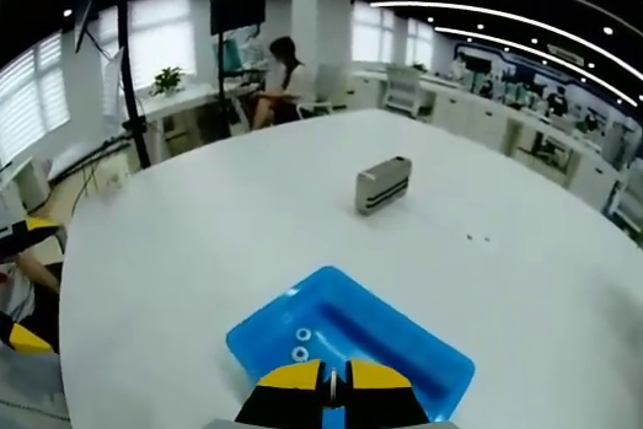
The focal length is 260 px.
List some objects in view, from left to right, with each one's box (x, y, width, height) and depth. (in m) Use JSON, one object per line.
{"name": "green potted plant", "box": [151, 66, 32, 30], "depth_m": 2.092}
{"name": "white office chair", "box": [296, 64, 48, 55], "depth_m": 2.052}
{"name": "white cabinet", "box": [347, 76, 37, 35], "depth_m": 2.880}
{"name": "gray metal box", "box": [355, 156, 57, 59], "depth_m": 0.380}
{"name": "white office chair", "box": [384, 66, 40, 53], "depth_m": 2.496}
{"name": "white cabinet", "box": [432, 93, 41, 43], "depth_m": 2.173}
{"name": "black monitor", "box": [465, 55, 27, 19], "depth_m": 3.724}
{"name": "white cabinet", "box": [468, 98, 40, 54], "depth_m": 1.932}
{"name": "black monitor", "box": [514, 65, 21, 20], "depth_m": 3.131}

